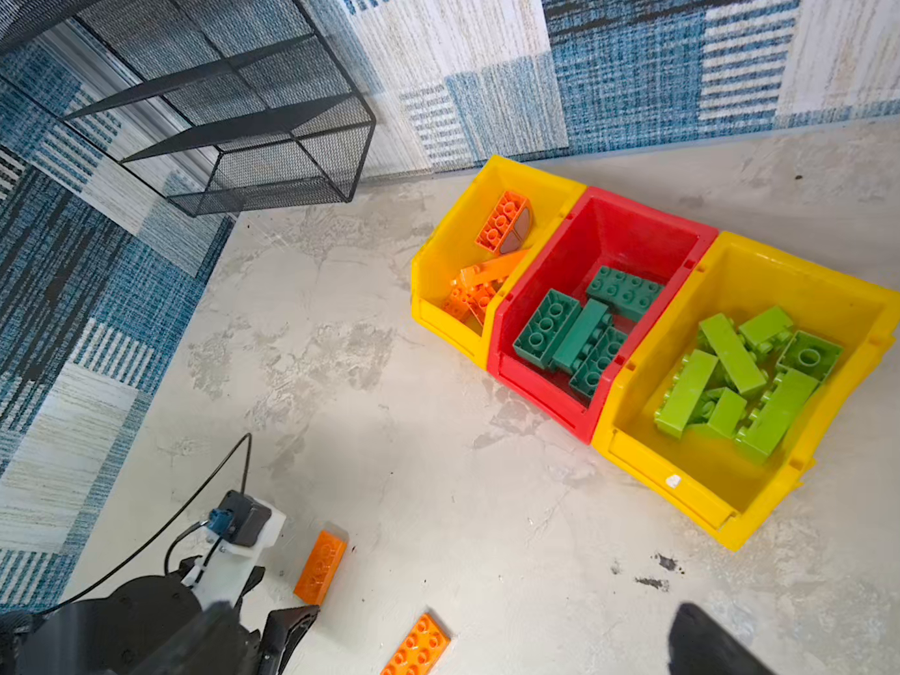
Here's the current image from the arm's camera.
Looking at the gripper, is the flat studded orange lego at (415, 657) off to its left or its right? Left
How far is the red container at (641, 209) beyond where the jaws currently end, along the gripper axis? 32.7cm
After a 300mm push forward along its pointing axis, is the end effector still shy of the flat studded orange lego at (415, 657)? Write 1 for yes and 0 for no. 0
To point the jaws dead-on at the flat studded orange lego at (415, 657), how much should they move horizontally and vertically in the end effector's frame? 3.1cm left, 28.0cm down
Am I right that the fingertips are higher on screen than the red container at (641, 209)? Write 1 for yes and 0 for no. 0
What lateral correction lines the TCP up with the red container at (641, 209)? 16.1cm right
